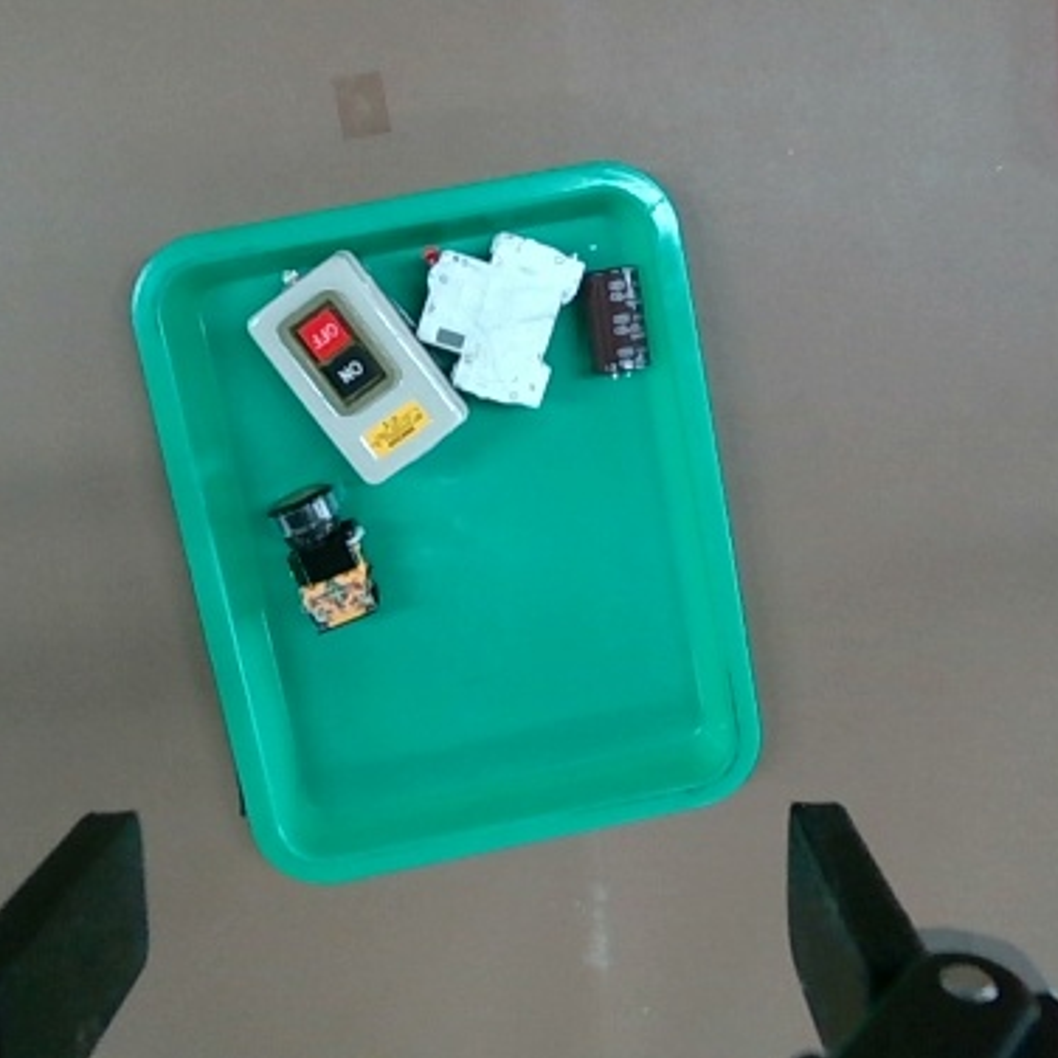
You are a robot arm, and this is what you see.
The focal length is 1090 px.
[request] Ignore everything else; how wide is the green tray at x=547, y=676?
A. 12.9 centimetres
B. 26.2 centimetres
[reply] B
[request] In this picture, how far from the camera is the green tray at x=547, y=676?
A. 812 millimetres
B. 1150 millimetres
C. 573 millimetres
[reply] C
